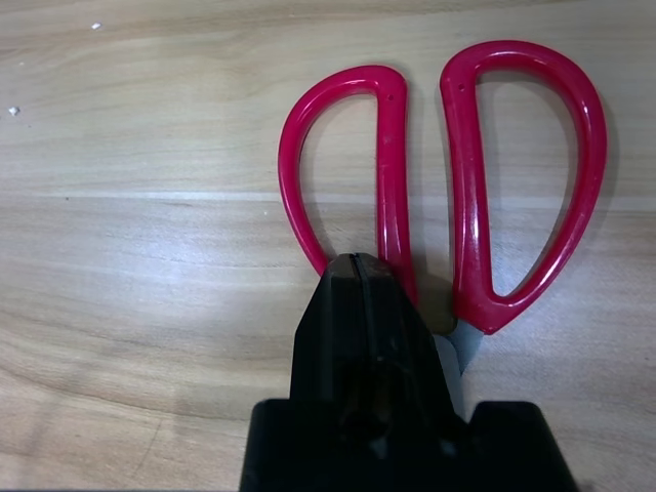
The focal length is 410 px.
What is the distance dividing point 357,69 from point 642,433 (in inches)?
4.71

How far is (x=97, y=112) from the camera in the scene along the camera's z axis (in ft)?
0.491

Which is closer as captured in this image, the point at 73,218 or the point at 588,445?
the point at 588,445

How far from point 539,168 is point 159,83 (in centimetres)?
12.7

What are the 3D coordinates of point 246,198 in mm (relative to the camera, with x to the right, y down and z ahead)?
(-26, -16, 131)

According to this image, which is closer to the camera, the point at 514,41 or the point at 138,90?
the point at 514,41

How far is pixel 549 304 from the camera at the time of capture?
0.348 feet

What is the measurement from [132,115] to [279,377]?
106 millimetres

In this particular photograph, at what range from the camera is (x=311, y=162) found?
4.90 inches

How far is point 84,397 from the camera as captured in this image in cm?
13.7

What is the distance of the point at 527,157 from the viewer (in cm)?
11.1

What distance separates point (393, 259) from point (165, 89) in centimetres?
10.0

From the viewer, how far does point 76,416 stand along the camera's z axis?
0.448ft

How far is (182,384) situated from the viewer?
0.127 m

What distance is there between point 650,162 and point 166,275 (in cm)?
14.3

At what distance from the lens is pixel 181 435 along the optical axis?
12.4cm

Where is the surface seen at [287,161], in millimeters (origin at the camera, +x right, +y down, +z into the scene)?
(-12, -26, 123)

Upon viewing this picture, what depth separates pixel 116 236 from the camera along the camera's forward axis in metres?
0.142

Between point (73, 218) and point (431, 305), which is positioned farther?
point (73, 218)

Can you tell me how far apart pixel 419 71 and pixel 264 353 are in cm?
9.7

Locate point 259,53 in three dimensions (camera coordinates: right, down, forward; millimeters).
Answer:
(-22, -64, 133)
